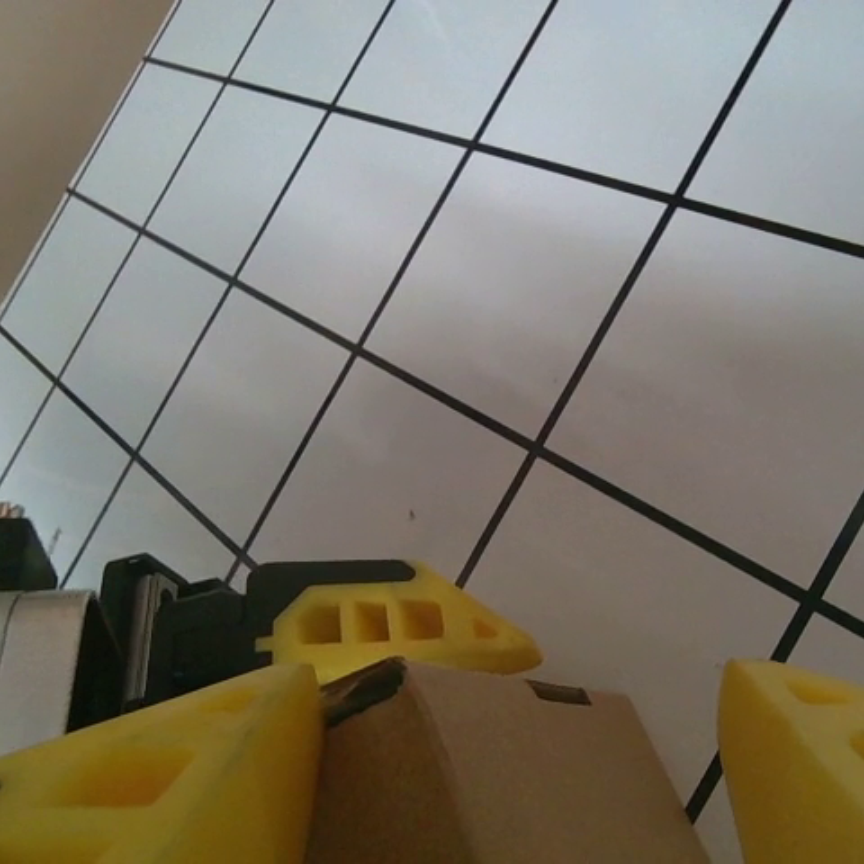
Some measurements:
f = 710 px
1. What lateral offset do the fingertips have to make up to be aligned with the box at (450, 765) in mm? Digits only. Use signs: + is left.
+8
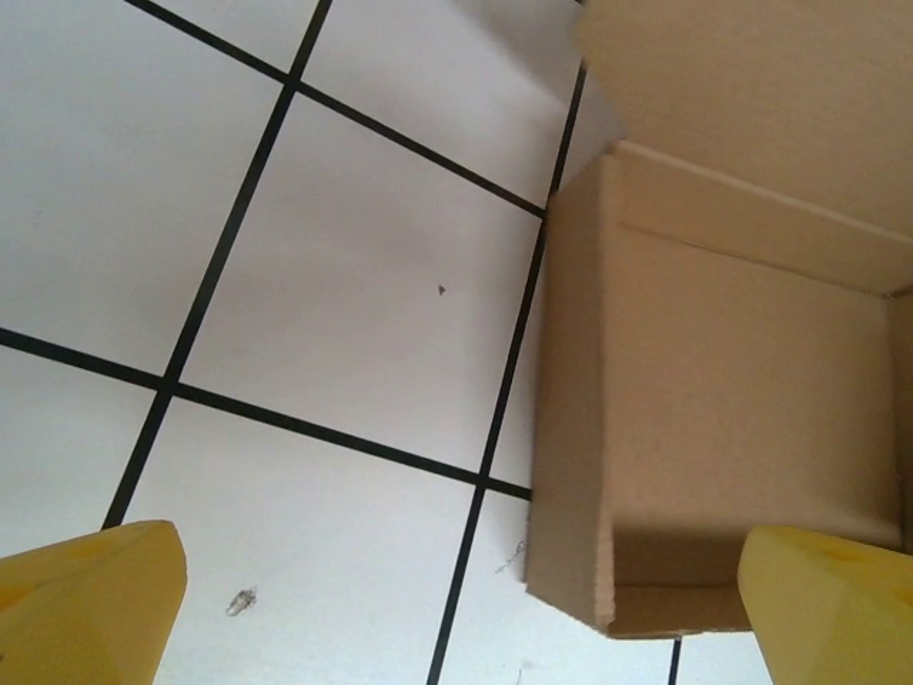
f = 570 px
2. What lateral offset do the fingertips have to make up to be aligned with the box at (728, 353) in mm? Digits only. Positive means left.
-113
